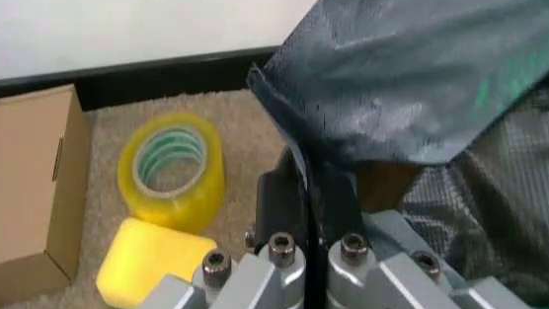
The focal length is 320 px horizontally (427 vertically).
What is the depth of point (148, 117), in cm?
46.9
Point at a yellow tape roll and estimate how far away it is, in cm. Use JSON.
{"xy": [174, 136], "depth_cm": 40.7}
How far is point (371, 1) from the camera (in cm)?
10.5
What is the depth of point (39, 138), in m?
0.371
